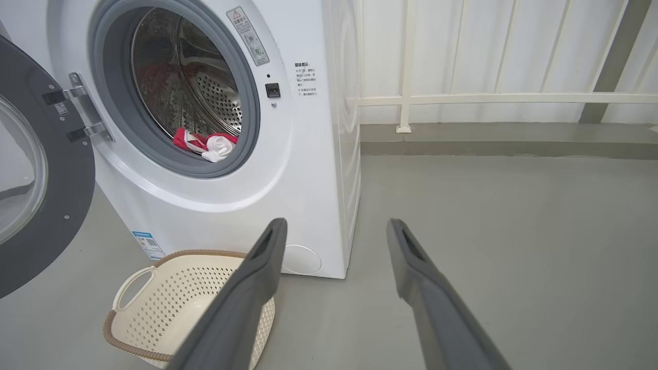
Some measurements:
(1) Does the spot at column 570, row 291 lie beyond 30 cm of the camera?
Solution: yes
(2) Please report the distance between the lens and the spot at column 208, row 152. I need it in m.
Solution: 0.573 m
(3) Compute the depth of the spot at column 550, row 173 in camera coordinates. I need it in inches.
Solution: 35.3 in
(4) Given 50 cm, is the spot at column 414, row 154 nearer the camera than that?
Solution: no
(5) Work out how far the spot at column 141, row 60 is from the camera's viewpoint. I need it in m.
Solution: 0.542 m
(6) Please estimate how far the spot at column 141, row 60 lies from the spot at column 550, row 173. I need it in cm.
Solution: 128.1 cm
